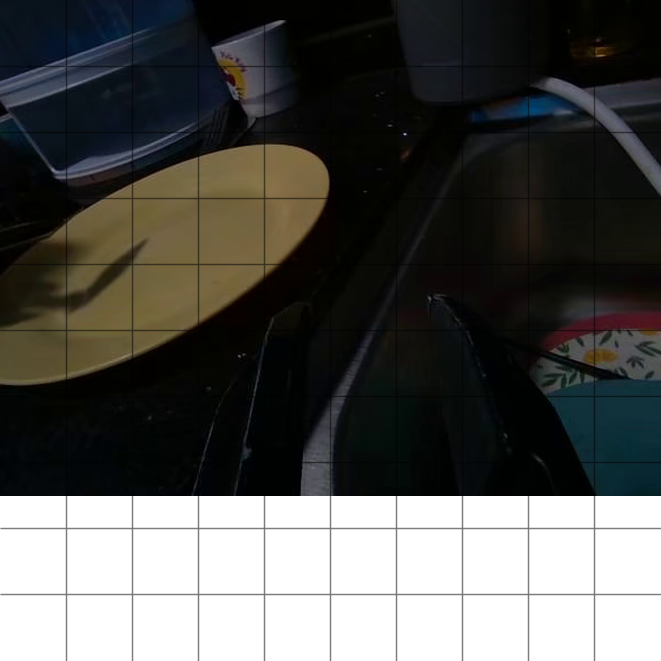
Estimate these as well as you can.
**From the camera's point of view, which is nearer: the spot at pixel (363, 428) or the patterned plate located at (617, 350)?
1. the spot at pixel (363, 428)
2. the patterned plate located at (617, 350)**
1

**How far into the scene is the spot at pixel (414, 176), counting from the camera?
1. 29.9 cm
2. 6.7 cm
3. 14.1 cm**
1

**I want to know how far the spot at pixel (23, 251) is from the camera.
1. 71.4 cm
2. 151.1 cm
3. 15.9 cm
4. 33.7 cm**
4

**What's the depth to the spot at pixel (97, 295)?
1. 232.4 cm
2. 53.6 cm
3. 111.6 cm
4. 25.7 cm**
4

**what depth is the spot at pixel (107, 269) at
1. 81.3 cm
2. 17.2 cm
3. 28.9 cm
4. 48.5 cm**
3

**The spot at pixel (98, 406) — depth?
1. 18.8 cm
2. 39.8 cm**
1

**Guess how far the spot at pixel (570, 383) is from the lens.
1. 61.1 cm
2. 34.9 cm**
2

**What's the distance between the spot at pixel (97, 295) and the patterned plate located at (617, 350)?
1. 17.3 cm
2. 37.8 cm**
2

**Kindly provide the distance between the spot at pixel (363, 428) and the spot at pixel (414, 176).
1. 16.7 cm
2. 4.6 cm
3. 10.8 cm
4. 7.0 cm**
1

